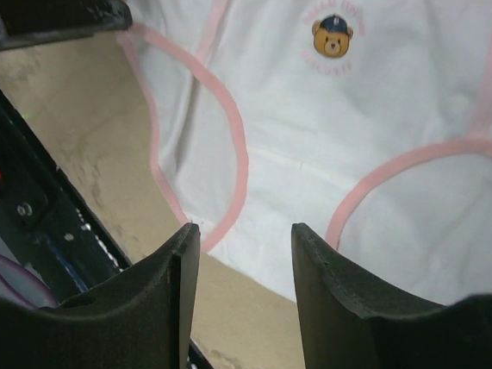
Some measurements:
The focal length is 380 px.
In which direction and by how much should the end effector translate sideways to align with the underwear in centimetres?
right by 7 centimeters
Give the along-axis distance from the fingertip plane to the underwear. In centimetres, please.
8 centimeters
